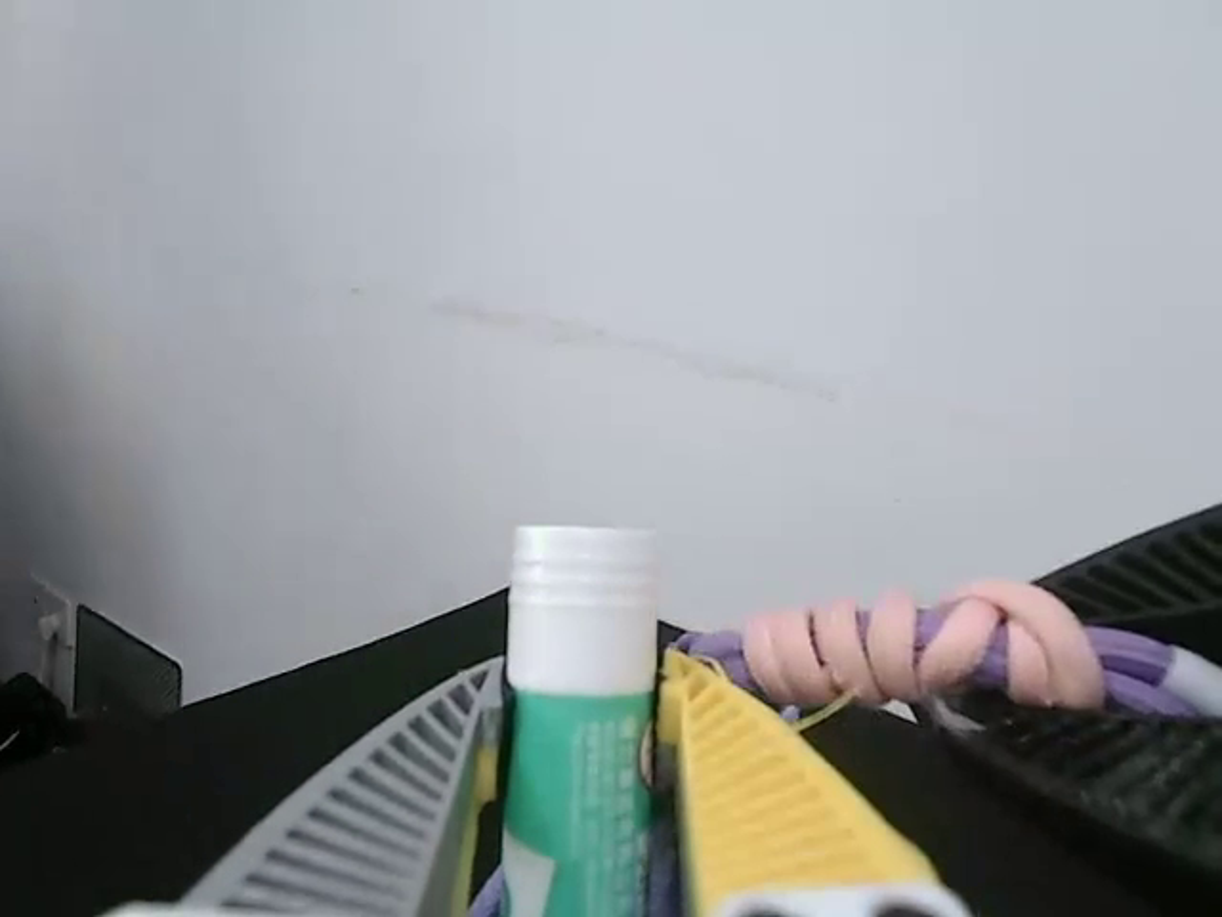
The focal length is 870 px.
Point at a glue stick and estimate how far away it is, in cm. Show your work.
Position in the image: (579, 765)
Edges: (508, 720), (651, 722)
Size in pixels = √((651 − 508)² + (722 − 720)²) = 143 px
Physical size ≈ 1.8 cm
Depth = focal length × physical size / size in pixels = 870 × 1.8 / 143 = 11.0 cm
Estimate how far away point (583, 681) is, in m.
0.109
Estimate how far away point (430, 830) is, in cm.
8.5
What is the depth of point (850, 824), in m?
0.079
